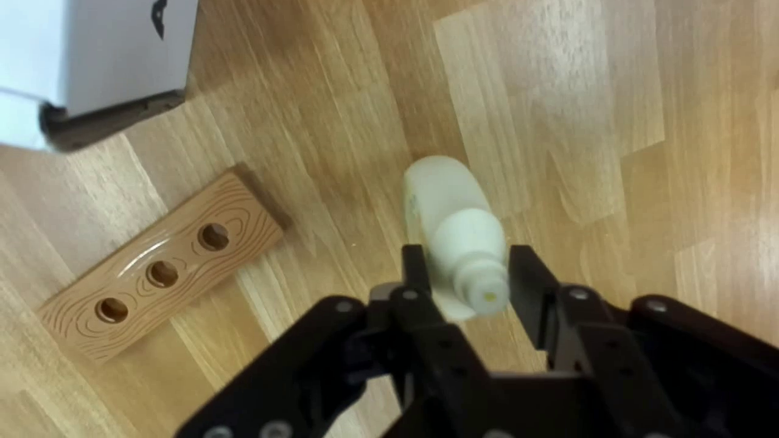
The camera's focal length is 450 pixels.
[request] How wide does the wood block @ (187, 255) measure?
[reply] Probably around 4 centimeters.
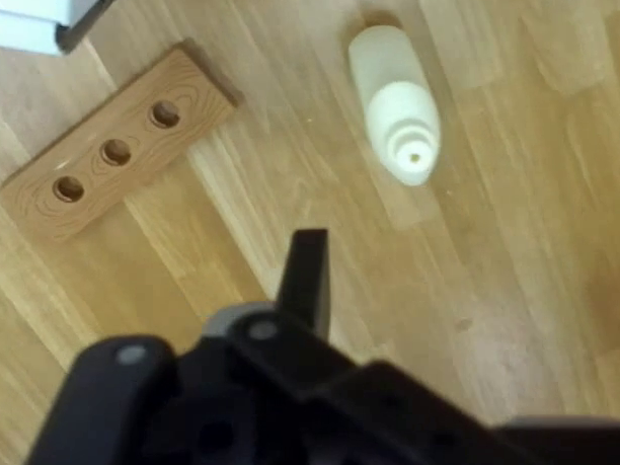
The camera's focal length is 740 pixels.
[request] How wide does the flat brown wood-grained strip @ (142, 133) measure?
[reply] Probably around 4 centimeters.
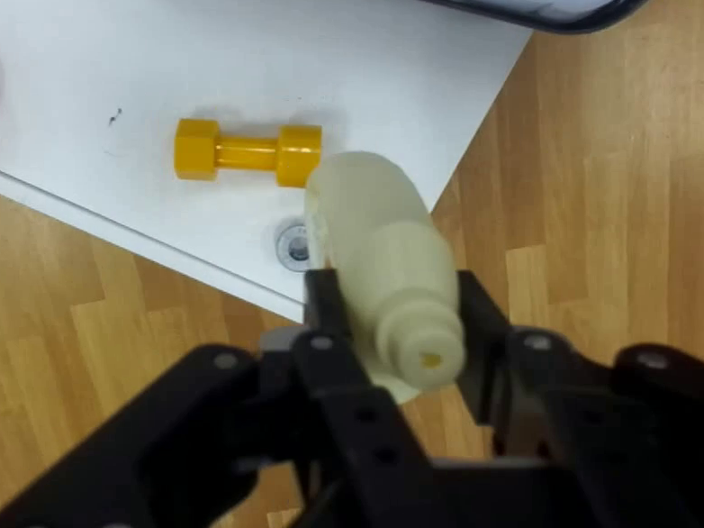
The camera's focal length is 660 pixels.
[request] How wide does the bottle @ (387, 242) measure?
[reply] Probably around 3 centimeters.
